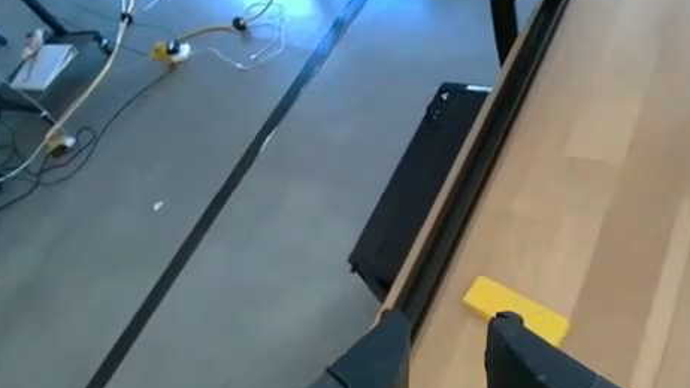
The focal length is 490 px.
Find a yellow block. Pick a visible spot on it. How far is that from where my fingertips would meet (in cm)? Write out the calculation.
Where the fingertips would meet: at (448, 335), depth ~ 11.0 cm
Yellow block: at (490, 297), depth ~ 34.9 cm
Ahead = object depth - fingertip depth = 34.9 - 11.0 = 23.9 cm
Right of the fingertips ~ 5.3 cm
Down from the fingertips ~ 1.4 cm
Distance = sqrt(ahead**2 + right**2 + down**2) = sqrt(23.9**2 + 5.3**2 + 1.4**2) = 24.5 cm
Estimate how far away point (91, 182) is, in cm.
198.4
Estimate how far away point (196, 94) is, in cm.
209.0
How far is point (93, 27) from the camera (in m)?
2.70
